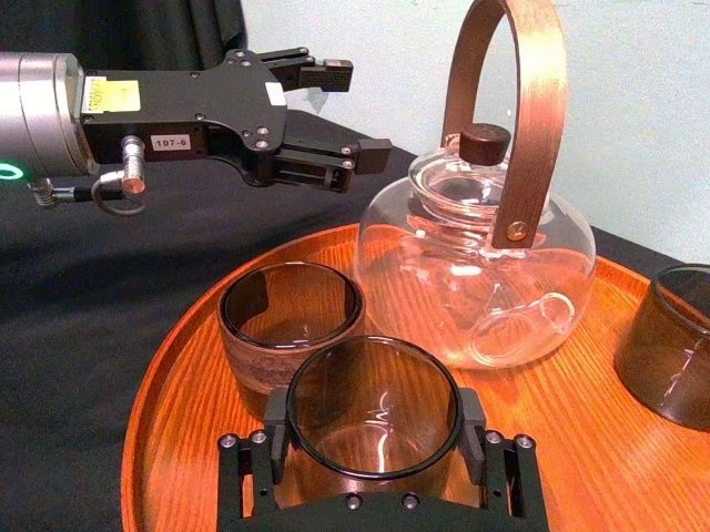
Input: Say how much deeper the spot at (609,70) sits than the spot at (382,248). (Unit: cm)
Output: About 11.3 cm
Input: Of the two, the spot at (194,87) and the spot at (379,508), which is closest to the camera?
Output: The spot at (379,508)
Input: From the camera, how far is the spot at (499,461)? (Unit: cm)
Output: About 14.6 cm
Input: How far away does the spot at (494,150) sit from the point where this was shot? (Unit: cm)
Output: About 22.4 cm
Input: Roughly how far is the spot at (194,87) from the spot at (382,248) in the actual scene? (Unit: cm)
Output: About 13.0 cm
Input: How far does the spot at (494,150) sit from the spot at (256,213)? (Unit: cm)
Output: About 24.3 cm
